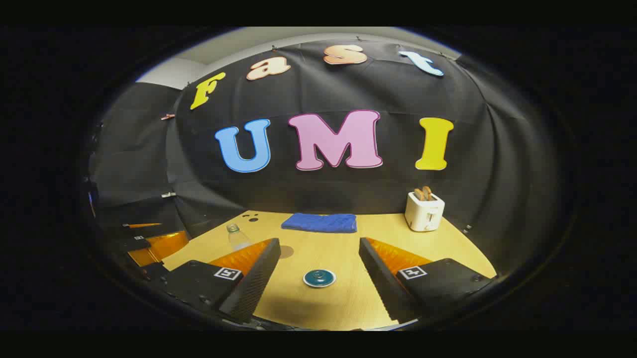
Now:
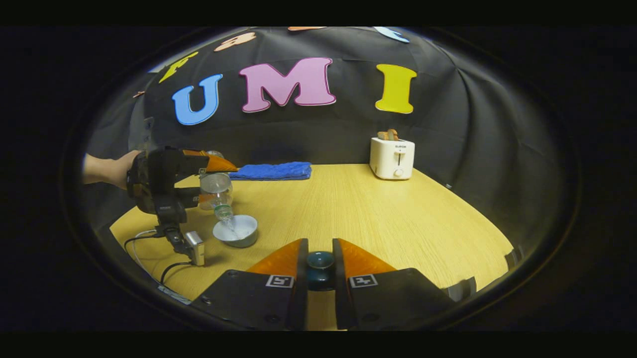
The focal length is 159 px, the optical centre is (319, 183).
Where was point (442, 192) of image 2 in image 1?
[459, 238]
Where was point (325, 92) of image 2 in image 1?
[373, 154]
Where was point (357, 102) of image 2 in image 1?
[398, 160]
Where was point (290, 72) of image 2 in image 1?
[341, 129]
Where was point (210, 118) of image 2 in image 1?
[262, 169]
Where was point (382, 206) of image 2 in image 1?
hidden
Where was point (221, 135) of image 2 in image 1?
[271, 184]
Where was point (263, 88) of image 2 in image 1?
[315, 146]
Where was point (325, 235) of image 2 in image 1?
hidden
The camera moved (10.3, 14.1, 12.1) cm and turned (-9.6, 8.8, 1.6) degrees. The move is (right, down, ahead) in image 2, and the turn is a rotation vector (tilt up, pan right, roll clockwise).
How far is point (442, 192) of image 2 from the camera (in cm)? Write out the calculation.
Same point in image 1: (459, 238)
Lens distortion: too large to triangulate
Depth by eye ≈ 41.1 cm
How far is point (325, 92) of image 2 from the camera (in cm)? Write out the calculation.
Same point in image 1: (373, 154)
Lens distortion: too large to triangulate
Depth by eye ≈ 53.4 cm
